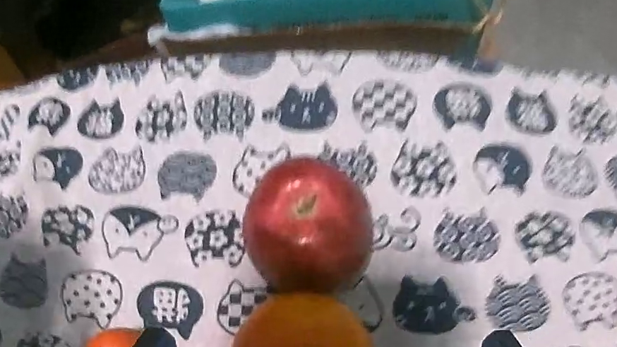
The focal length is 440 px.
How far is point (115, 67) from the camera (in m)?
0.29
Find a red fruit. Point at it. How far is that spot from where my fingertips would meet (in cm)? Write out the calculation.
Where the fingertips would meet: at (332, 340), depth ≈ 12.9 cm
Red fruit: at (306, 227), depth ≈ 19.7 cm
Ahead = object depth - fingertip depth = 19.7 - 12.9 = 6.8 cm
Right of the fingertips ≈ -1.1 cm
Down from the fingertips ≈ -3.3 cm
Straight-line distance = sqrt(ahead^2 + right^2 + down^2) = sqrt(6.8^2 + (-1.1)^2 + (-3.3)^2) = 7.6 cm
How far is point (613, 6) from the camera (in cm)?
96.5
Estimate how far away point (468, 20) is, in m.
0.41
